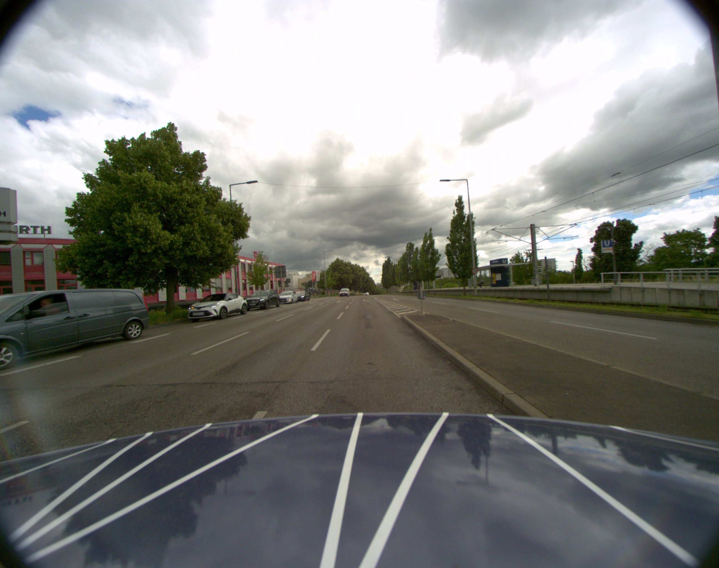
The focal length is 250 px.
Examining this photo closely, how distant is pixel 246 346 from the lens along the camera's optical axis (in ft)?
24.9

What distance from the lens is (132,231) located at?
11.9m

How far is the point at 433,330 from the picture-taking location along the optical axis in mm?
8209

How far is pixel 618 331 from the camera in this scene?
7.82 meters

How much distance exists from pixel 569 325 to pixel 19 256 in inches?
1701

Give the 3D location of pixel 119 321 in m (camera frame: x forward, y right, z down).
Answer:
(8.33, -7.98, 1.13)

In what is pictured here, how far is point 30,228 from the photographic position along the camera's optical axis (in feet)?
83.1

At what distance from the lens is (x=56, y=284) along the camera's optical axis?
2531 cm

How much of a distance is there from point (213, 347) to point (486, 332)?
858 cm

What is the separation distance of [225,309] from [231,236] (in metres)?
4.97

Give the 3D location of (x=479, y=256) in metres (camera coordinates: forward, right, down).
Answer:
(25.39, 11.96, -3.06)

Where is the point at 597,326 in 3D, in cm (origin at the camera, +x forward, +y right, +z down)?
(870, 815, 135)

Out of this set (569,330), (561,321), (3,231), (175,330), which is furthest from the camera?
(3,231)

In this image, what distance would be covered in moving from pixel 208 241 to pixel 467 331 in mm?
14761

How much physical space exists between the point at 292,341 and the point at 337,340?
4.66 ft

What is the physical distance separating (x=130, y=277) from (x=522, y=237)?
31478mm

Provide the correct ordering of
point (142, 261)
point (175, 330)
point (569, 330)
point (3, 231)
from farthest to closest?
point (3, 231) → point (142, 261) → point (175, 330) → point (569, 330)

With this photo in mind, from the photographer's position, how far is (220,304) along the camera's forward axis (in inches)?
569

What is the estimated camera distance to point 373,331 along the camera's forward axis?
9.21 m

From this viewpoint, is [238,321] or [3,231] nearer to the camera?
[238,321]

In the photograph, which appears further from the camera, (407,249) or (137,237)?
(407,249)

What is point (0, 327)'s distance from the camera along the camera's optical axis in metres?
5.74

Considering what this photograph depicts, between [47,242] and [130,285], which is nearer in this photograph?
[130,285]
